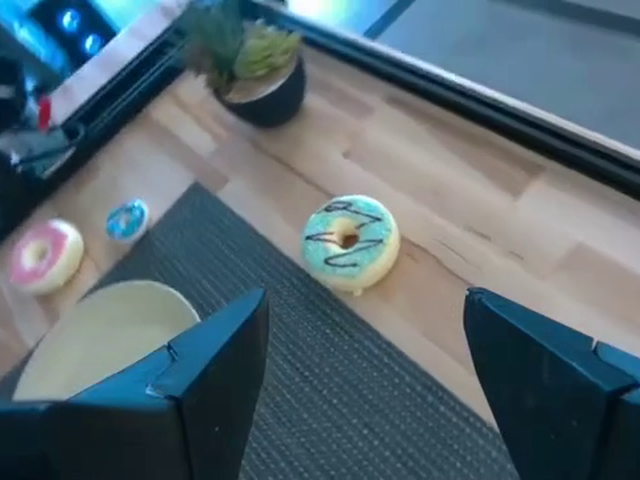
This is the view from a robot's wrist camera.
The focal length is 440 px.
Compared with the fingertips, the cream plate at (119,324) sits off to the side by 8.2 inches to the left.
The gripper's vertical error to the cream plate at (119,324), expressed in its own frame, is 6.1 inches down.
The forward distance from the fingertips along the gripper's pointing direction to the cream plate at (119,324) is 9.8 inches.
